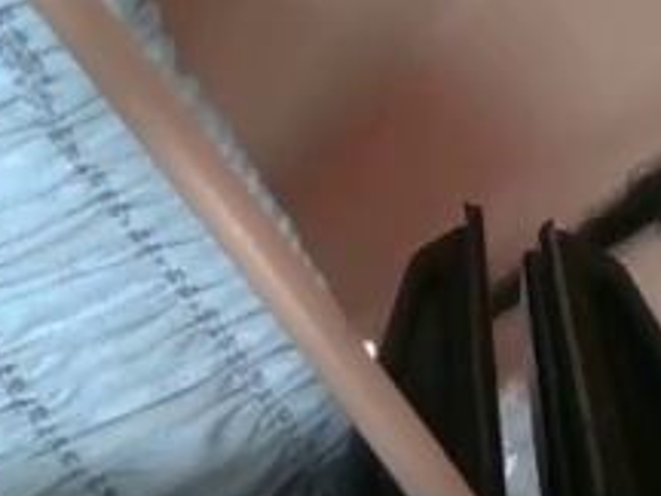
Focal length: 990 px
1. Which is closer to the camera if you compare pixel <644, 124> and pixel <503, 200>? Use a full sentence.
For pixel <644, 124> versus pixel <503, 200>, closer to the camera is pixel <644, 124>.
2. Tell me how far it is between pixel <457, 163> and pixel <488, 47>. Give it in centimeters. Use a full sentence.
The estimated distance from pixel <488, 47> to pixel <457, 163> is 15.6 cm.
3. does pixel <488, 47> sit closer to the lens than pixel <457, 163> does
Yep
4. How far back from the lens is pixel <534, 188>, in centimeters? Use a full sentence.
The camera sees pixel <534, 188> at a depth of 93.3 cm.
5. Say the depth of pixel <558, 93>. Give it in centimeters. Use a full sentence.
Relative to the camera, pixel <558, 93> sits at a depth of 82.6 cm.
6. Pixel <347, 19> is less than 100 cm from camera, true?
Yep
